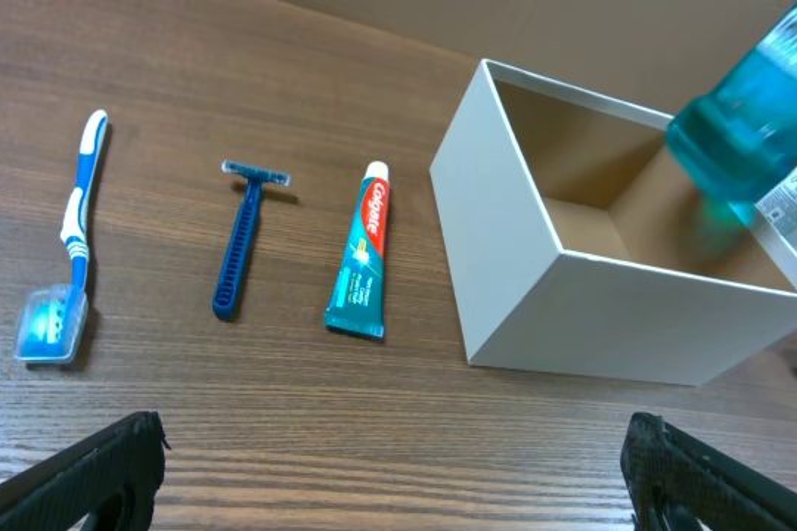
<question>Which side should I shove the box near column 591, row 297 from, right or left, so it slides out of the frame across the more distant side edge?
A: right
B: left</question>
<answer>A</answer>
<question>Which side edge of the frame is the bottle near column 747, row 130 closest to: left or right?
A: left
B: right</question>
<answer>B</answer>
